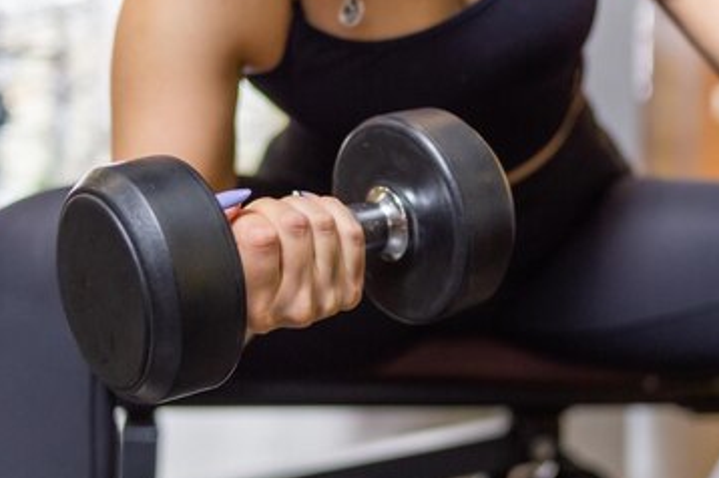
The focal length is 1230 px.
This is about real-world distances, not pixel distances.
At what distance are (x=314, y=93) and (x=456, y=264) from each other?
23 centimetres

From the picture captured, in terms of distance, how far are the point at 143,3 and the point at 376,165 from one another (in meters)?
0.18

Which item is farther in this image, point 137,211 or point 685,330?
point 685,330

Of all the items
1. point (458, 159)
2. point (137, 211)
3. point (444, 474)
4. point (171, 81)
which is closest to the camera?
point (137, 211)

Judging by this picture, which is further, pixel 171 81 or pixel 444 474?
pixel 444 474

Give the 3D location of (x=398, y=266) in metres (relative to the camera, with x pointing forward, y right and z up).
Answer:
(0.61, 0.02, -0.01)

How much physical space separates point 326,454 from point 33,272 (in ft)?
4.72

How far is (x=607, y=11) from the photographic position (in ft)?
7.85

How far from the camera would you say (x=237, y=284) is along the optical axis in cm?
51

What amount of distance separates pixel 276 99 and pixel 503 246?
251mm

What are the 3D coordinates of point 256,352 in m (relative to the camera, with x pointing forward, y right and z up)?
(0.85, -0.07, -0.08)

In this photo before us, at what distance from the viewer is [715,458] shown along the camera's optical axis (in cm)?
223

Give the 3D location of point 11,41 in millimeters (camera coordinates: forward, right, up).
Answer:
(968, -271, 155)

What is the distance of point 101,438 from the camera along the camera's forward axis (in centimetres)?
75

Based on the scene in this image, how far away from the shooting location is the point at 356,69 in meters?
0.77

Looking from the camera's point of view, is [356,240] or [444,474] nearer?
[356,240]

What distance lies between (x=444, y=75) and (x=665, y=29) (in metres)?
2.12

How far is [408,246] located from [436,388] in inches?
17.5

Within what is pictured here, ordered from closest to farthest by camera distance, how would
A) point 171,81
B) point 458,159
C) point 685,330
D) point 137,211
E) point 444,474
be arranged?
point 137,211, point 458,159, point 171,81, point 685,330, point 444,474

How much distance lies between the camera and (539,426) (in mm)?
1140

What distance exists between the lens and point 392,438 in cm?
243

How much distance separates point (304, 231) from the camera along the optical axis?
1.80ft

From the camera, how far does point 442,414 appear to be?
274 cm
